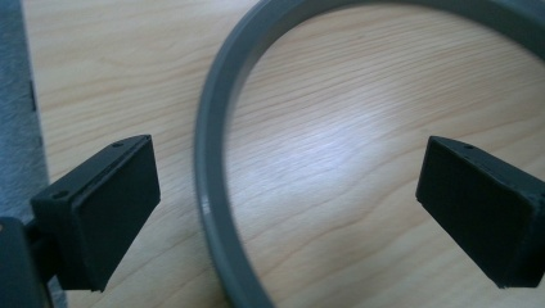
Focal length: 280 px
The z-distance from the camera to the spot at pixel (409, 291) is 4.8 inches.
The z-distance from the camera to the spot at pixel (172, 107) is 5.7 inches.
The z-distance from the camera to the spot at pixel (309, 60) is 6.4 inches.
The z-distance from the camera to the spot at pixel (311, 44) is 6.6 inches.
